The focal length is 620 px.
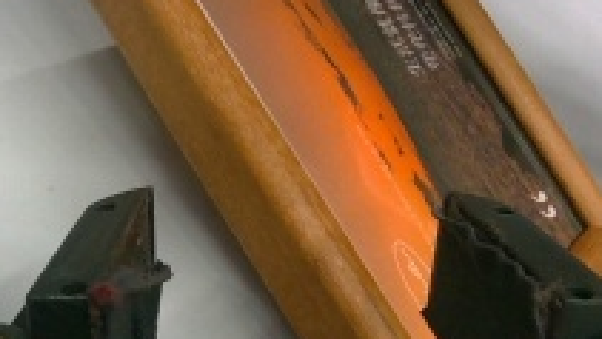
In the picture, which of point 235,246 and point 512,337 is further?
point 235,246

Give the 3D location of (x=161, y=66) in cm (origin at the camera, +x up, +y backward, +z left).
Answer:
(2.3, -13.7, 3.1)

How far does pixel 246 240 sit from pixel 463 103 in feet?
0.284

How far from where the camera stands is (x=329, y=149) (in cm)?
15.2

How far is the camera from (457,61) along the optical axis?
0.650ft

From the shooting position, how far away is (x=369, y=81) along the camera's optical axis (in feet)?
0.562

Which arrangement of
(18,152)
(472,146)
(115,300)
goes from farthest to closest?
(472,146)
(18,152)
(115,300)

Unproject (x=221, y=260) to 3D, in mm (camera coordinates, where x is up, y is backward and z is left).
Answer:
(-25, -164, 22)

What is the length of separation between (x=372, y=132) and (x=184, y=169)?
0.181 ft

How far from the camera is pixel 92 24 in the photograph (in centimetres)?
20.0

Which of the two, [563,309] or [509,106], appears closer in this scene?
[563,309]

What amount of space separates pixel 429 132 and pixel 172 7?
0.079 meters

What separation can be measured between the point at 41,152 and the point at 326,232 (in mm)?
83

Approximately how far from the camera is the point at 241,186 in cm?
13.5

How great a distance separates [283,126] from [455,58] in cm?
7.6

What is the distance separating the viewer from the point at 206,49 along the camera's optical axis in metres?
0.136

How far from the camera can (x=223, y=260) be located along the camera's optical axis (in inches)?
6.46

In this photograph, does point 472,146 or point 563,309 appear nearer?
point 563,309

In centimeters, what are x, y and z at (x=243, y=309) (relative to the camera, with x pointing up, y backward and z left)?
(-3.6, -15.7, 1.5)

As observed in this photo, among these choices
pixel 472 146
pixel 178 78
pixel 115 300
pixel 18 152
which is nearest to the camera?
pixel 115 300

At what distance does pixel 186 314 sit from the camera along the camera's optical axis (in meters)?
0.149

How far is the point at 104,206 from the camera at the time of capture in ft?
0.309
